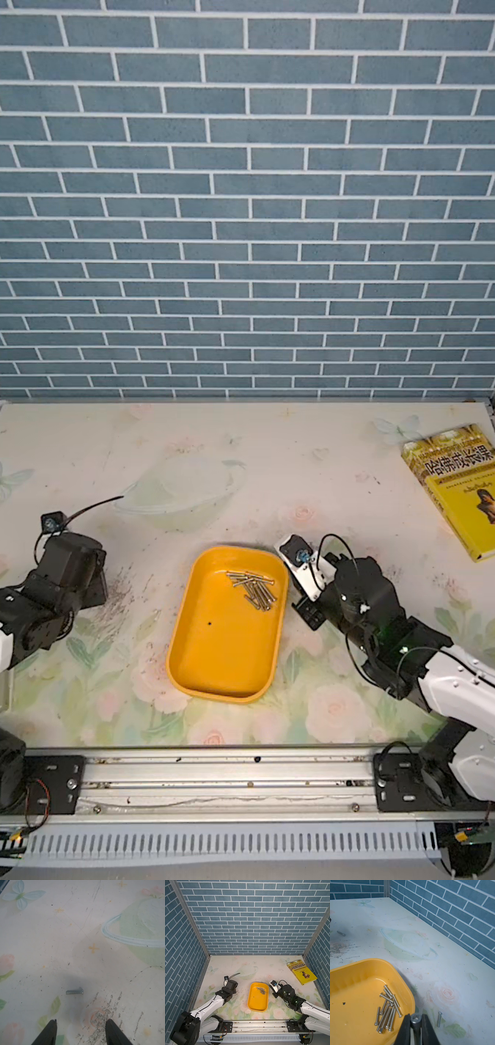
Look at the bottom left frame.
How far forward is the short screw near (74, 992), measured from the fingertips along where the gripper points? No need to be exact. 0.07 metres
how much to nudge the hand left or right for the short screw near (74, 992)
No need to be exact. 0.01 metres to the left
